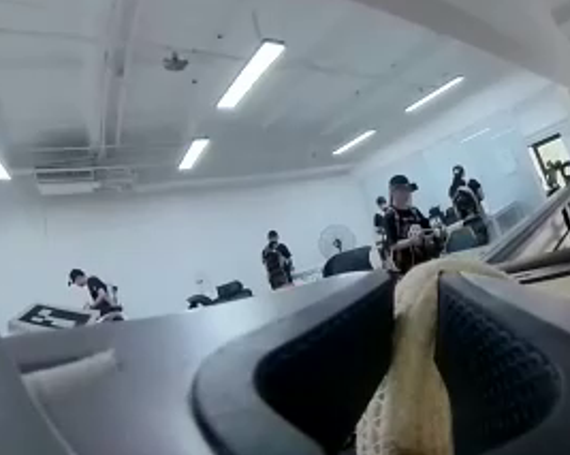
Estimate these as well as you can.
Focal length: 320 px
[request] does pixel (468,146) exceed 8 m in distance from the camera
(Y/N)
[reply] N
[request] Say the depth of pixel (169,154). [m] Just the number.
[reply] 6.2
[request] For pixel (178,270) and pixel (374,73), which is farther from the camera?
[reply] pixel (178,270)
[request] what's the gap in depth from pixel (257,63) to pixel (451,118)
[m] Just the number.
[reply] 2.3
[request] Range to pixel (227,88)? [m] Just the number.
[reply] 3.1
